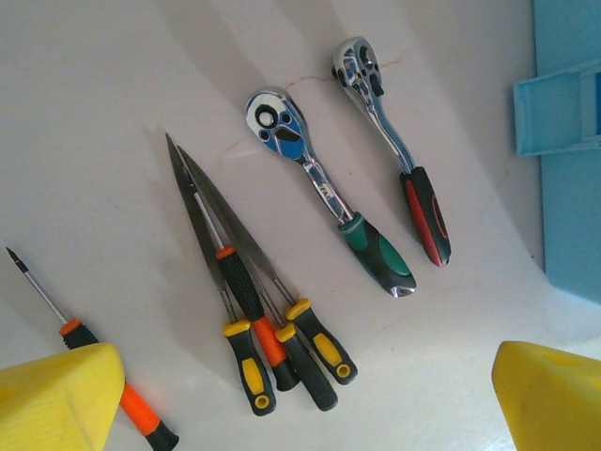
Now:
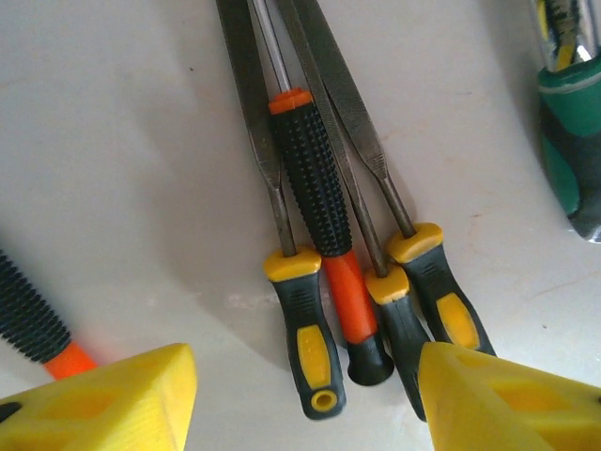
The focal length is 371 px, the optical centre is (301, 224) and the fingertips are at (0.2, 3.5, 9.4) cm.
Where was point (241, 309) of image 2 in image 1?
[214, 356]
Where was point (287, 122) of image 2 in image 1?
[224, 262]
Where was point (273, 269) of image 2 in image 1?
[226, 330]
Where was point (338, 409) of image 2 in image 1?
[271, 406]
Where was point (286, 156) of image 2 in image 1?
[226, 276]
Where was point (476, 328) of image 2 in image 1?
[338, 351]
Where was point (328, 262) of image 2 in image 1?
[254, 324]
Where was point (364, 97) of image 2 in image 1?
[260, 243]
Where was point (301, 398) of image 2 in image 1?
[250, 403]
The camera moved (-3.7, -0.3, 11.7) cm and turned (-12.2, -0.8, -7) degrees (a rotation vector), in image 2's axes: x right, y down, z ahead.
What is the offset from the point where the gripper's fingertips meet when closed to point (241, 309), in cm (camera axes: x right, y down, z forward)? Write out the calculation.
Same point in image 1: (214, 356)
Lens distortion: small
Corrected for the turn = (214, 356) rotated by (12.2, 0.8, 7) degrees = (213, 262)
Shift in y = 262 − 309 = -47 px
Pixels from centre = 262 − 224 = 38 px
Depth = (focal length × move down − pixels from centre × move ahead) ÷ shift = (371 × (-0.3) − 38 × 11.7) ÷ (-47) = (-111.3 − 444.6) ÷ (-47) = -555.9 ÷ (-47) = 11.8 cm
Right of the camera = (x − centre x) × depth ÷ focal length = (241 − 301) × 11.8 ÷ 371 = -1.9 cm
Down from the camera = (y − centre y) × depth ÷ focal length = (309 − 224) × 11.8 ÷ 371 = 2.7 cm
From the fingertips = (right, down, depth) − fingertips = (-1.9, 2.7, 11.8) − (0.2, 3.5, 9.4) = (-2.1, -0.8, 2.4) cm
Would the fingertips close on that exact spot? no
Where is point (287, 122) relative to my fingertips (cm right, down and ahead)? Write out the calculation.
Same point in image 1: (224, 262)
Lens distortion: small
Corrected for the turn = (224, 262) rotated by (12.2, 0.8, 7) degrees = (230, 174)
Shift in x = 230 − 287 = -57 px
Pixels from centre = 230 − 301 = -71 px
Depth = (focal length × move right − pixels from centre × move ahead) ÷ shift = (371 × (-3.7) − (-71) × 11.7) ÷ (-57) = (-1372.7 − (-830.7)) ÷ (-57) = -542 ÷ (-57) = 9.5 cm
Right of the camera = (x − centre x) × depth ÷ focal length = (287 − 301) × 9.5 ÷ 371 = -0.4 cm
Down from the camera = (y − centre y) × depth ÷ focal length = (122 − 224) × 9.5 ÷ 371 = -2.6 cm
From the fingertips = (right, down, depth) − fingertips = (-0.4, -2.6, 9.5) − (0.2, 3.5, 9.4) = (-0.6, -6.1, 0.1) cm
Would the fingertips close on that exact spot? no
